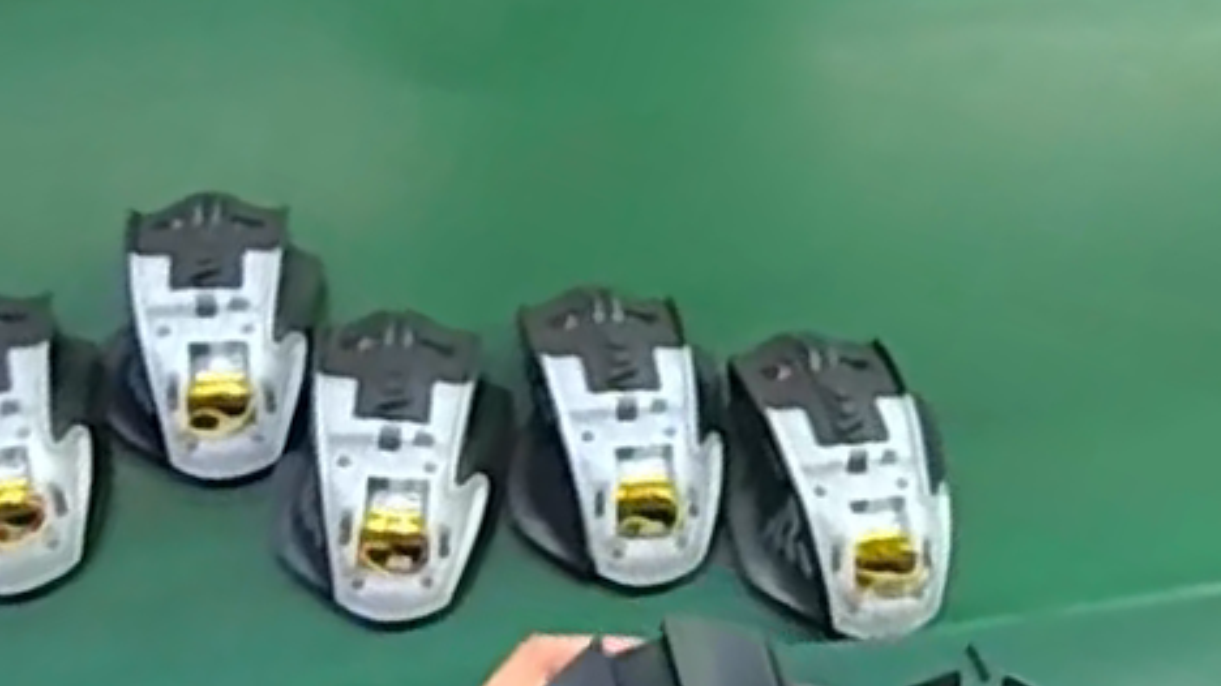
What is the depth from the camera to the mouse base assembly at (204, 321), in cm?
58.3
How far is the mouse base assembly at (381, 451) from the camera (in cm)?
55.8
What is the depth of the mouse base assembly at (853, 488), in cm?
56.5
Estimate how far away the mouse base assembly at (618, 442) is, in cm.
57.4
